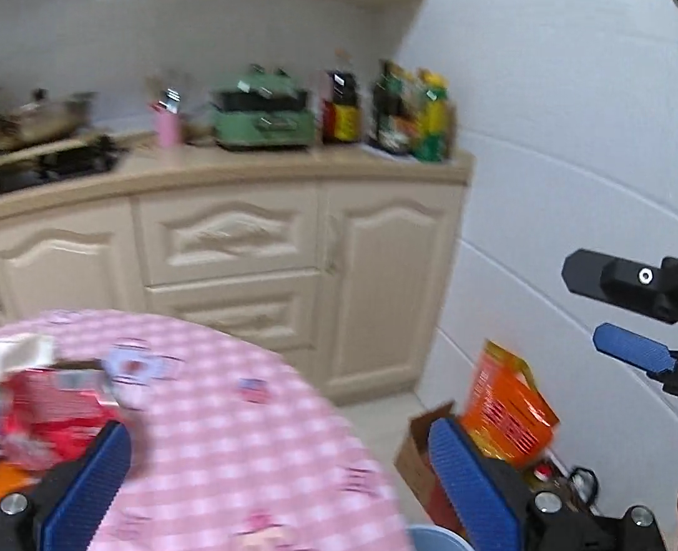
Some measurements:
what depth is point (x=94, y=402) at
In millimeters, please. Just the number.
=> 213
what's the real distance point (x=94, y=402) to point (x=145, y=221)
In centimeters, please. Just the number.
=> 58.8
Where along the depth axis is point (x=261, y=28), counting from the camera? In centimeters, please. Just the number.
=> 110.2
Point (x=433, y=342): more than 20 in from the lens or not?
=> Yes
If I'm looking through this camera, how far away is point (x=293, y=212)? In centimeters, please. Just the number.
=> 84.3
